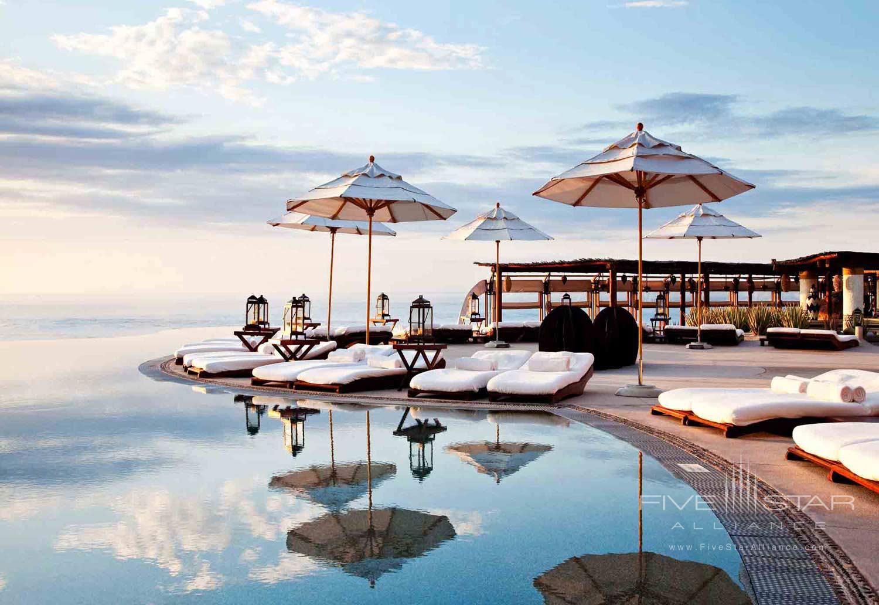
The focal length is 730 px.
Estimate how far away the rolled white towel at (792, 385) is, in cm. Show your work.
Endpoints: (770, 383), (808, 385)
True size ≈ 32.1 cm
Apparent size = sqrt((808 - 770)^2 + (385 - 383)^2) = 38 px
Depth = focal length * true size / apparent size = 730 * 32.1 / 38 = 616.7 cm
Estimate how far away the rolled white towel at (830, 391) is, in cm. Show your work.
Endpoints: (806, 389), (854, 393)
True size ≈ 38.2 cm
Apparent size = sqrt((854 - 806)^2 + (393 - 389)^2) = 48 px
Depth = focal length * true size / apparent size = 730 * 38.2 / 48 = 581.0 cm
